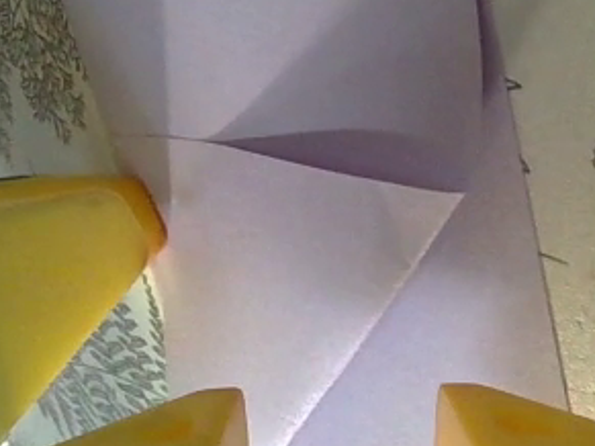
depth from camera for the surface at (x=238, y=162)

12.7 centimeters

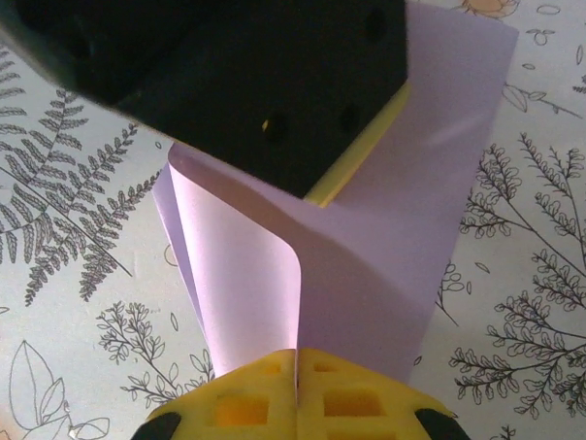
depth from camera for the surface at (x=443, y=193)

12.6 centimeters

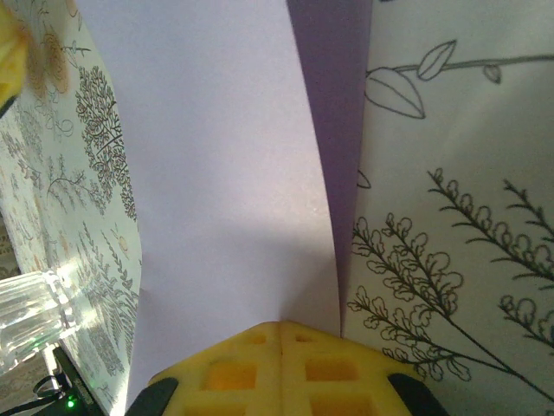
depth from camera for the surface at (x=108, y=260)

18.6 centimeters

